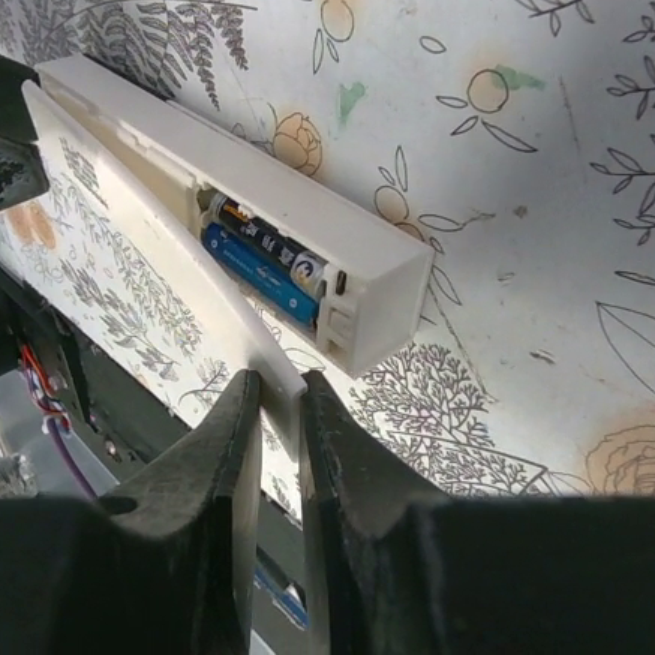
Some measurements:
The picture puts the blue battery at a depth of 15.6 cm.
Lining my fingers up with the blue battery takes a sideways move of 0.8 cm left.
